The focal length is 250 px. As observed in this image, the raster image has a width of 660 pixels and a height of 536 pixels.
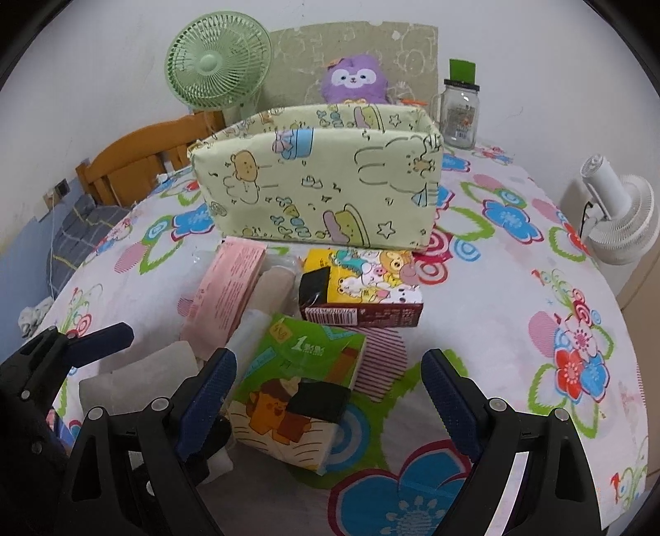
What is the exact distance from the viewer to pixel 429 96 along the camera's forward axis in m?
0.43

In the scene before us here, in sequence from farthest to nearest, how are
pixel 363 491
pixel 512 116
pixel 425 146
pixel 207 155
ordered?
pixel 512 116, pixel 207 155, pixel 425 146, pixel 363 491

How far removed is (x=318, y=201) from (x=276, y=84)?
539 mm

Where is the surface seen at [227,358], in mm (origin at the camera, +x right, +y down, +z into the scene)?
(-43, 32, 100)

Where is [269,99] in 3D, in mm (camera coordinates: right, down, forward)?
(-149, -464, 509)

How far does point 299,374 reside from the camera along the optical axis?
0.11 meters

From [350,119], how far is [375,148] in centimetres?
15.2

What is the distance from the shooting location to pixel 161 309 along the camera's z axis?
0.18 m

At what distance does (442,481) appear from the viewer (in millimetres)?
86

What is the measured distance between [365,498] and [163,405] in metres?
0.10

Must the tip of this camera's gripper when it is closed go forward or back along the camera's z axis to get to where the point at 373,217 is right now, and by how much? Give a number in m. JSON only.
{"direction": "forward", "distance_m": 0.045}

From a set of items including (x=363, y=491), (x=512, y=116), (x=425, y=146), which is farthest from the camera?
(x=512, y=116)

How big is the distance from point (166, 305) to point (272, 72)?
597 millimetres

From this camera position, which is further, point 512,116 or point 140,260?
point 512,116

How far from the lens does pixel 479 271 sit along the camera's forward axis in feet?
0.58

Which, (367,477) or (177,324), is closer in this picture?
(367,477)

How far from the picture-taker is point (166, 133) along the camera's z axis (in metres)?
0.56

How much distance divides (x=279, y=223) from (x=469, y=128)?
41.6 cm

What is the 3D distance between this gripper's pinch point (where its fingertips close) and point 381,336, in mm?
37

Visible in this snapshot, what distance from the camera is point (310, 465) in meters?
0.09

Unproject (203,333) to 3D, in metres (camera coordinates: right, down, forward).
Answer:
(-0.081, 0.033, 0.148)

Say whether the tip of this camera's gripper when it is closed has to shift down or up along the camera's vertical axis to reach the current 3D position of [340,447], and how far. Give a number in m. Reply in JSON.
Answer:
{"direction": "down", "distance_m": 0.045}

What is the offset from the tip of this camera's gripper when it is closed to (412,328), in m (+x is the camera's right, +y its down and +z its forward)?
(0.051, -0.008, 0.021)

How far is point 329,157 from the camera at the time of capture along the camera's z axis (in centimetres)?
14.8

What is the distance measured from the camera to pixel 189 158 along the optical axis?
0.16 metres

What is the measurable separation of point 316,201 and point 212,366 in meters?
0.13

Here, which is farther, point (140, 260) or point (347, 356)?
point (140, 260)
